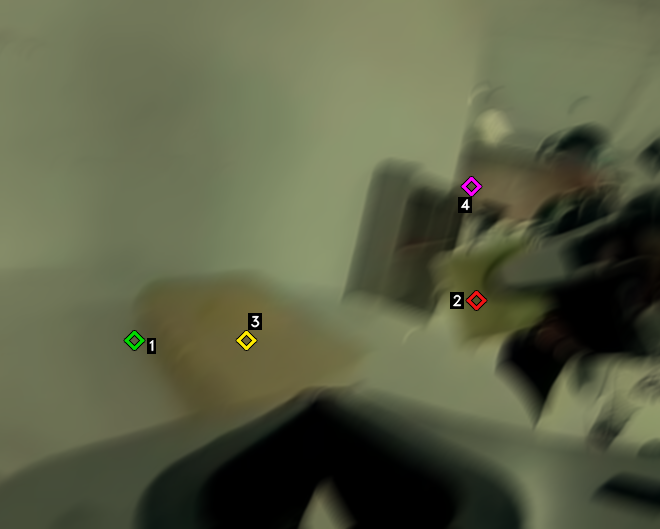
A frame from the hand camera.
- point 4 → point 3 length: 5015 mm
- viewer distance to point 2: 234 mm
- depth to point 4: 4577 mm
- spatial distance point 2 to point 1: 333 mm
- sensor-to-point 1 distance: 301 mm
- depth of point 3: 286 mm
